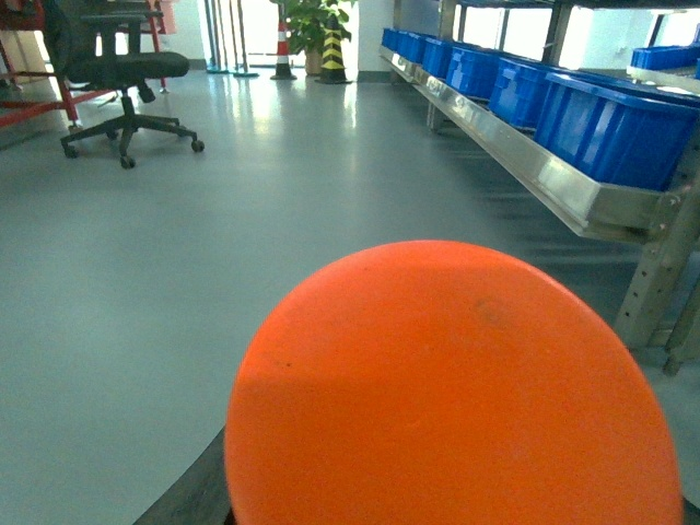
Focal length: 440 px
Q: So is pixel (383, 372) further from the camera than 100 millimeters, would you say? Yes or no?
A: no
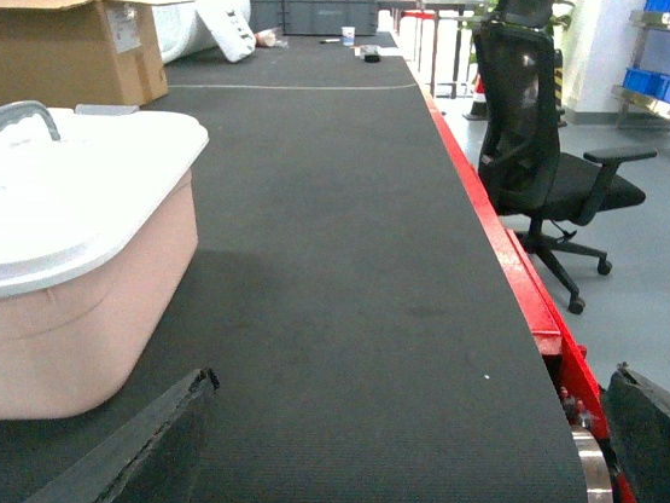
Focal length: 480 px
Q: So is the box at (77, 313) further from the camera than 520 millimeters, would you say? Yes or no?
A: no
